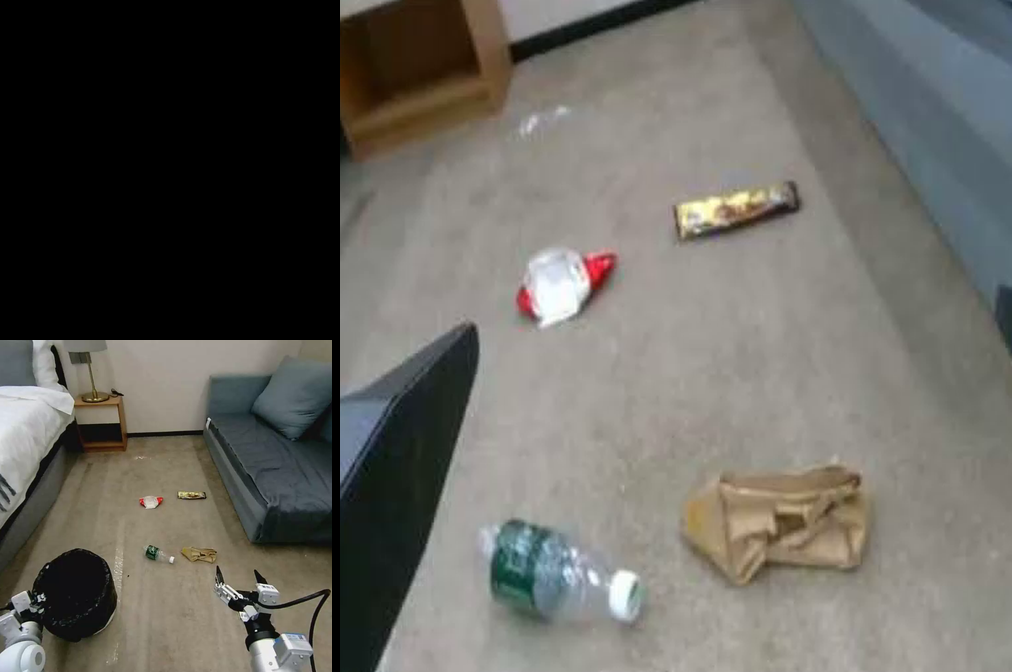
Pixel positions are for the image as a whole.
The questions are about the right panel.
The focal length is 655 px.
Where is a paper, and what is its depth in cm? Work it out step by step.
Pixel: (777, 519)
Opposite edges: (683, 533), (869, 517)
Size in the image = √((869 - 683)² + (533 - 517)²) = 187 px
Physical size ≈ 17.9 cm
Depth = focal length × physical size / size in the image = 655 × 17.9 / 187 = 62.7 cm
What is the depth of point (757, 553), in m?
0.605
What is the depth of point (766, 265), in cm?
96.6
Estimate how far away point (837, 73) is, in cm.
137.4
